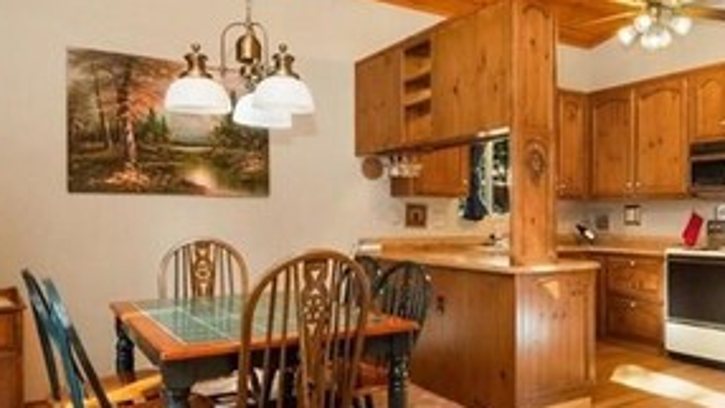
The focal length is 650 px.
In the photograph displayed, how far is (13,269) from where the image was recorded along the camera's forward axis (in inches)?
183

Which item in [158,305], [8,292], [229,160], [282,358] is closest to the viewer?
[282,358]

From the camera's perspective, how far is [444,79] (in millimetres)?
4461

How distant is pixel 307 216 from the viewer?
5364mm

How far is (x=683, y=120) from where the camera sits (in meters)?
5.08

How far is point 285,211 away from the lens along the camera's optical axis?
5.29m

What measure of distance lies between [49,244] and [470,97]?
2.77 meters

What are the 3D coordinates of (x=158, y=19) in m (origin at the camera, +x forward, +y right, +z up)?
(4.98, -1.27, 1.24)

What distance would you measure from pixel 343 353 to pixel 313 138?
3131 millimetres

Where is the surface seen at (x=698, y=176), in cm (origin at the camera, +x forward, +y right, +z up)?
(489, 276, 24)

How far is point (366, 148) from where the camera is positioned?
5.43 m

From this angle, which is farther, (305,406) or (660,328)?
(660,328)

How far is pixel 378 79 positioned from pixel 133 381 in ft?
9.37

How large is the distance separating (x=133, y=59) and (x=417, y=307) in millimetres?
2905

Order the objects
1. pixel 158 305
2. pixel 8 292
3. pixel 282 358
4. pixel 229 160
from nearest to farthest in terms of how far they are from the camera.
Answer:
1. pixel 282 358
2. pixel 158 305
3. pixel 8 292
4. pixel 229 160

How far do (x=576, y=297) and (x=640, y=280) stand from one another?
1954mm

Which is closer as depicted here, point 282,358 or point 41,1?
point 282,358

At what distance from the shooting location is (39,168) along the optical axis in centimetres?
470

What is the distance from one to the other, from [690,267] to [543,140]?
6.14 ft

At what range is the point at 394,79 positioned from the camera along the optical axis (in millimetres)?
5042

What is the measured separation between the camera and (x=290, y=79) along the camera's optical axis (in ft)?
9.09

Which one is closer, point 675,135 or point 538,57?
point 538,57

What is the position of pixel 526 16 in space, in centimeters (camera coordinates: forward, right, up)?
(373, 97, 109)
